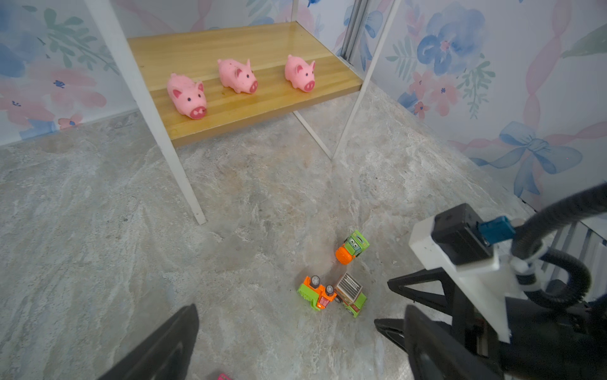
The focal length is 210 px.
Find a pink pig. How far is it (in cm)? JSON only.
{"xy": [237, 77], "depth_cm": 24.5}
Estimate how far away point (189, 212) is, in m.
0.347
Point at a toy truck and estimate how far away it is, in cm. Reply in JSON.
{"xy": [355, 244], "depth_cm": 31.8}
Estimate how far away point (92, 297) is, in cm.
26.9
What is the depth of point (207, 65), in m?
0.282
